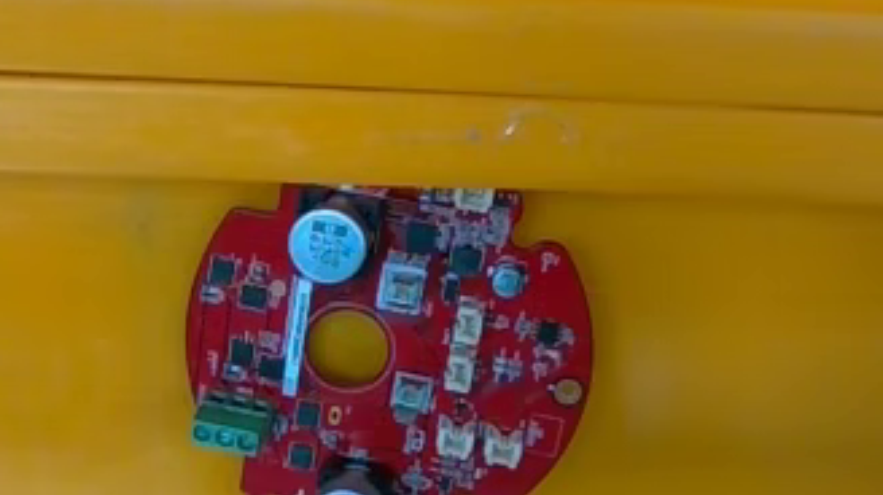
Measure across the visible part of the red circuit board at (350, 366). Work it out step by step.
True size ~ 9.1 cm
Endpoints: (188, 363), (589, 372)
Size in pixels = sqrt((589 - 188)**2 + (372 - 363)**2) = 401 px
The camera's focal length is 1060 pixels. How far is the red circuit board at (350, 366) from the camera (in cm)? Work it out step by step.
Distance = focal length * true size / size in pixels = 1060 * 9.1 / 401 = 24.1 cm
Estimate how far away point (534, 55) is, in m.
0.17
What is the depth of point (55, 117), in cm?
16.5
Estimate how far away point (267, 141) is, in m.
0.17
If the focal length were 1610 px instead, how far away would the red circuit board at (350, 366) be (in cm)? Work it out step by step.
Distance = focal length * true size / size in pixels = 1610 * 9.1 / 401 = 36.5 cm
